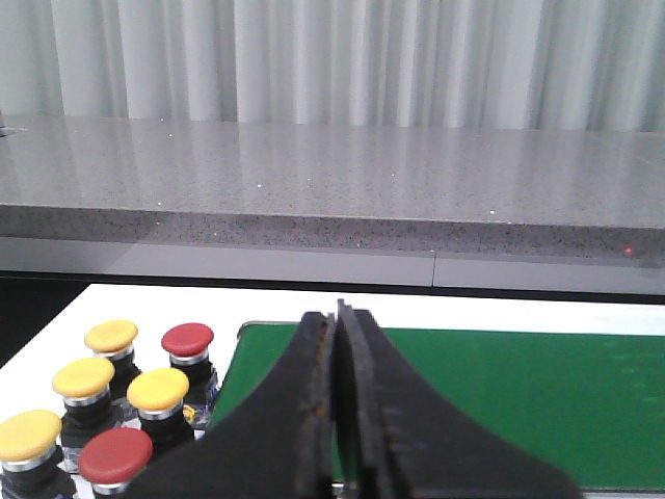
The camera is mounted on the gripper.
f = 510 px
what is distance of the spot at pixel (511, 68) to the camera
108.7cm
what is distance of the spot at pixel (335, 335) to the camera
12.3cm
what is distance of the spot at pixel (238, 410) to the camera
7.5cm
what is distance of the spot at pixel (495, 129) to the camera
112.2cm
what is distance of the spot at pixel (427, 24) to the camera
107.6cm
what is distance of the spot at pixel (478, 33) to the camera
107.3cm
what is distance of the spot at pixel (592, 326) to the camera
54.4cm
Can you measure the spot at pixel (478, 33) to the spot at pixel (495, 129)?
20.3cm
